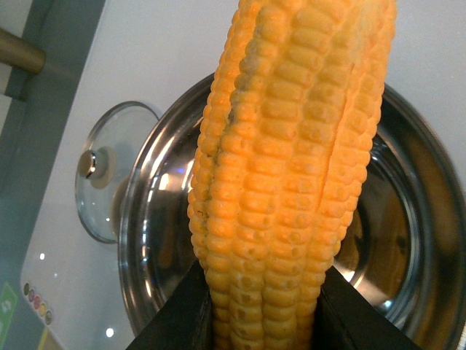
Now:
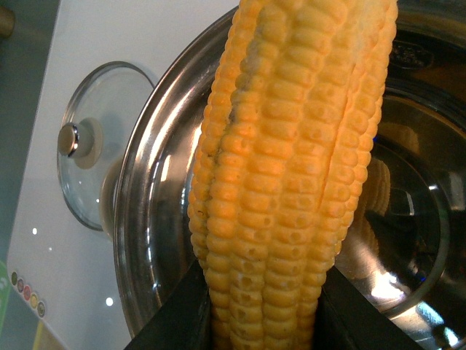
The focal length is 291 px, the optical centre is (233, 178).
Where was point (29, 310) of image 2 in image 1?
[36, 319]
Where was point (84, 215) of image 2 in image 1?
[95, 231]
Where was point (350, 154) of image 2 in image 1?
moved
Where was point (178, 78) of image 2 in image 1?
[172, 119]
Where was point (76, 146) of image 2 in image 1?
[93, 169]
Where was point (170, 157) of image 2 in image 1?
[165, 175]
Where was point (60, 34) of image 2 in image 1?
[87, 77]
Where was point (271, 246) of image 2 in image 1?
moved
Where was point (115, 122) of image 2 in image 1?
[127, 151]
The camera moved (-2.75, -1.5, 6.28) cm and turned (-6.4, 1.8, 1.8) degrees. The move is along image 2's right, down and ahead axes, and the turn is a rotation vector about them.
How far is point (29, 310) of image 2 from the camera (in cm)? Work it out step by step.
Match in image 1: (36, 319)
Lens distortion: small
With the camera's turn undone = (36, 319) rotated by (6.4, -1.8, -1.8) degrees = (36, 289)
Parallax in y = 289 - 310 = -21 px
Pixels from centre = 289 - 178 = 111 px
Depth = (focal length * move down - pixels from centre * move ahead) / parallax = (291 * (-1.5) - 111 * 6.28) / (-21) = (-436.5 - 697.08) / (-21) = -1133.58 / (-21) = 54.0 cm
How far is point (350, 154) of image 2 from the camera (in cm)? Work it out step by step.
Match in image 1: it moved, so can't triangulate
Estimated depth: about 6.8 cm
